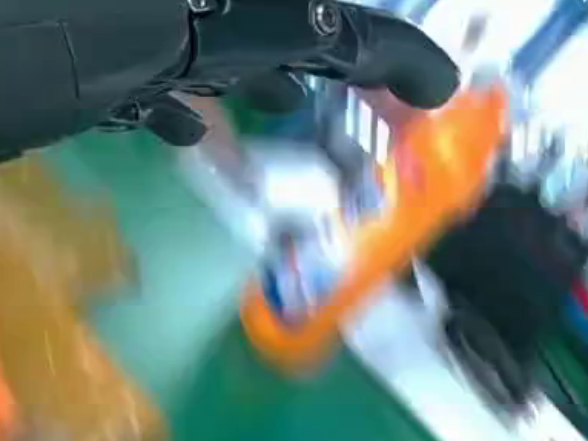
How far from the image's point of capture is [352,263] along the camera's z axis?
1.636 feet

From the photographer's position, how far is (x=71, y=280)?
1.311 feet

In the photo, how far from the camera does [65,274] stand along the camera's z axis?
0.40 meters

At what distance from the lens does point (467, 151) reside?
479 mm

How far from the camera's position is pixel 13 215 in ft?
1.33

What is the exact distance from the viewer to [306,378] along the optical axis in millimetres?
533

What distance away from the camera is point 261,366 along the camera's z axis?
1.628 ft

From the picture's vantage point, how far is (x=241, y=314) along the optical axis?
537 millimetres

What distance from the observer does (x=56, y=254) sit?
0.41 m
